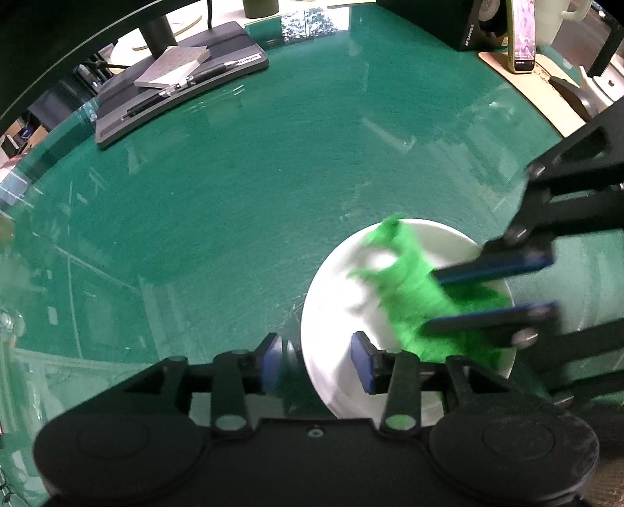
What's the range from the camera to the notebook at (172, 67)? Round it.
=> 0.25 m
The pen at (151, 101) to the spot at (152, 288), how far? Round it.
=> 0.21 m
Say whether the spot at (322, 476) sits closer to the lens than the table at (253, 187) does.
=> Yes
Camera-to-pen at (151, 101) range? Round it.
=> 0.24 m
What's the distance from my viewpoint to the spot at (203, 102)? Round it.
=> 0.25 m
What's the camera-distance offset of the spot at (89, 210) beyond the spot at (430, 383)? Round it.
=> 0.13 m
